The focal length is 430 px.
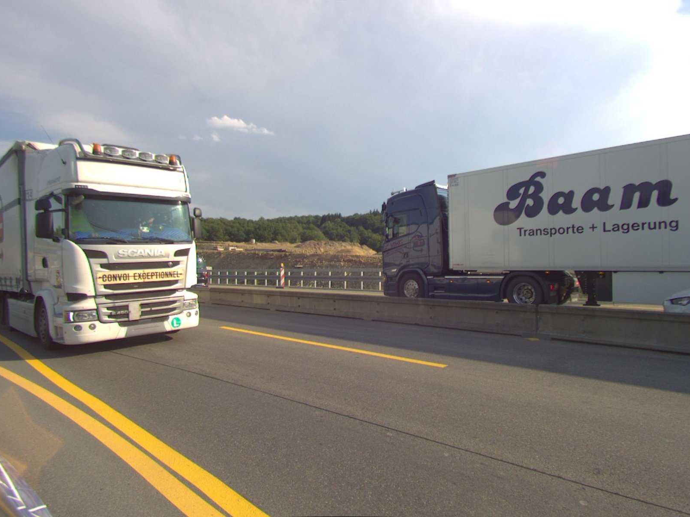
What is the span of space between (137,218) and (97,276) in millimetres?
2030

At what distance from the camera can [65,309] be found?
24.0 feet

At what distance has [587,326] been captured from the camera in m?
7.23

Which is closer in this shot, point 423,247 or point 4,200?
point 4,200

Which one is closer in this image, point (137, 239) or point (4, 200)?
point (137, 239)

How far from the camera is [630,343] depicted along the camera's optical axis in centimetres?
673

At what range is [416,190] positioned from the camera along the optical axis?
14547mm

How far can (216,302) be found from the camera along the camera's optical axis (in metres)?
15.7

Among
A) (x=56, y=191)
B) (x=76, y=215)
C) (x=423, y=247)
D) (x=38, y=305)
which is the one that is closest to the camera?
(x=56, y=191)

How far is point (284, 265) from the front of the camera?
41.3 meters

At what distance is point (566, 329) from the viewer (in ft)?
24.4

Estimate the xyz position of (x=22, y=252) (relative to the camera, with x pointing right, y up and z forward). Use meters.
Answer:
(-6.56, 0.11, 8.75)

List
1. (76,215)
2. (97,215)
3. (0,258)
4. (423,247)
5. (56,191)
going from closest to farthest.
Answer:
1. (56,191)
2. (76,215)
3. (97,215)
4. (0,258)
5. (423,247)

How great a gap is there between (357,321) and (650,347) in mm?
5844

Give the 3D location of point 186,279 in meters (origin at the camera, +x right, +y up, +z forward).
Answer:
(-3.21, -0.41, 8.70)

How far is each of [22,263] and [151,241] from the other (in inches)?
116

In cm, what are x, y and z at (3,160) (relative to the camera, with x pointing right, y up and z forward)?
(-771, 214, 971)

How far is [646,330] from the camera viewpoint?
261 inches

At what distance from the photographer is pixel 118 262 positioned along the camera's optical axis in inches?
304

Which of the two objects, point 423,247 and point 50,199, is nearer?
point 50,199

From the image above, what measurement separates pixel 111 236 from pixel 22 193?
2.59 m

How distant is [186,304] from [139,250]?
1.46m

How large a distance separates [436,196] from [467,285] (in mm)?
2947
